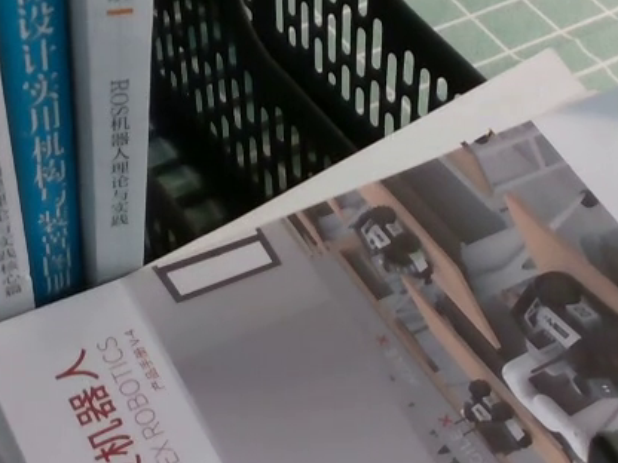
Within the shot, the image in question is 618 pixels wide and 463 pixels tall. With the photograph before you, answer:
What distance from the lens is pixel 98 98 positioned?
246mm

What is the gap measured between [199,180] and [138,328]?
0.203 m

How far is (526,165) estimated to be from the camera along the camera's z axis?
36.6cm

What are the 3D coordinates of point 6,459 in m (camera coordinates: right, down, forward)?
(-0.093, 0.071, 0.279)

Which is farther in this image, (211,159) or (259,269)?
(211,159)

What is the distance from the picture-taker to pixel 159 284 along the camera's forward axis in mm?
311

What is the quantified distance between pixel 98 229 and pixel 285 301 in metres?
0.068

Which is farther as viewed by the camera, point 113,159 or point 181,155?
point 181,155

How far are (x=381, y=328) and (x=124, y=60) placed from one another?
0.422ft

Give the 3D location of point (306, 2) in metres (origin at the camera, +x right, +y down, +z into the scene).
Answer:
(-0.001, -0.118, 0.473)

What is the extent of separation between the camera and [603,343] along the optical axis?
1.040 feet

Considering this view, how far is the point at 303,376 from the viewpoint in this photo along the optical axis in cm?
29.5

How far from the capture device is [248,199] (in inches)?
18.51

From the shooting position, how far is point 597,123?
15.14 inches

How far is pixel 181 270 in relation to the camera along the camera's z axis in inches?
12.42

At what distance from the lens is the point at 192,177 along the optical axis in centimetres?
49.4

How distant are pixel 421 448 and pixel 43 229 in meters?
0.136

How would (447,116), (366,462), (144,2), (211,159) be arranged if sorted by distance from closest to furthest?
(144,2) → (366,462) → (447,116) → (211,159)

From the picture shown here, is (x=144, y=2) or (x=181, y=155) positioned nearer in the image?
(x=144, y=2)

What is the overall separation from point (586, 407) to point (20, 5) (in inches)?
8.34

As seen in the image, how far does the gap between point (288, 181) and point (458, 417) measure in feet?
0.574

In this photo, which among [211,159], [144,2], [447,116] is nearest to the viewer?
[144,2]

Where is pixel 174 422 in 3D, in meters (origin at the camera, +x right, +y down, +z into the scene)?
(-0.042, 0.060, 0.280)
